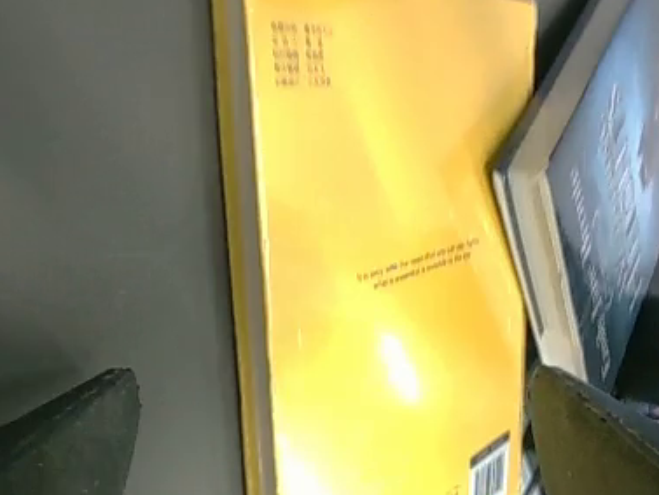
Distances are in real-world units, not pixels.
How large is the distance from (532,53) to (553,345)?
0.395 ft

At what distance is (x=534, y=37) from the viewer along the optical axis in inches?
10.52

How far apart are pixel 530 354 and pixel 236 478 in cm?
16.3

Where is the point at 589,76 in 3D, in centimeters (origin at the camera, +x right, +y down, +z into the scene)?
(10.0, -6.6, 26.8)

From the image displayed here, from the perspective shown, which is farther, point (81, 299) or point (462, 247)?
point (462, 247)

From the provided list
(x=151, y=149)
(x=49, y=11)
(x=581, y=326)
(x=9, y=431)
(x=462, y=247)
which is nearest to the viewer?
(x=9, y=431)

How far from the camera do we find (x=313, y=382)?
0.192 m

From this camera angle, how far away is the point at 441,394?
0.800 ft

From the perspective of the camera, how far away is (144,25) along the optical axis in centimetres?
15.2

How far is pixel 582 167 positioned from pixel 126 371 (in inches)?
7.67

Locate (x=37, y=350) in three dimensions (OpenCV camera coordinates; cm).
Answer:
(-6.1, 2.1, 14.0)

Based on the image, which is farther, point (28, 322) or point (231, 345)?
point (231, 345)

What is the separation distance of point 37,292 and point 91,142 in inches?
1.31

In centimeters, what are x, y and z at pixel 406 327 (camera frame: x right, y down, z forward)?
(2.5, 2.6, 22.2)

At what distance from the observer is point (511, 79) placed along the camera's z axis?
257 millimetres

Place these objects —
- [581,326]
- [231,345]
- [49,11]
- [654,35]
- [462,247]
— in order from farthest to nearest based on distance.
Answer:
[654,35]
[581,326]
[462,247]
[231,345]
[49,11]

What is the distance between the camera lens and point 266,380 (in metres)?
0.180

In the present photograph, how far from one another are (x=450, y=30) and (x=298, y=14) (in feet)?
0.228

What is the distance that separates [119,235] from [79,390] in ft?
0.129

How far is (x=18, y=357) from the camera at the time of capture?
13.7 cm

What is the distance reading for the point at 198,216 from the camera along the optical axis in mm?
169

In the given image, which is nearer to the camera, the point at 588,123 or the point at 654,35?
the point at 588,123

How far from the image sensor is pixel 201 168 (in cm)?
16.8
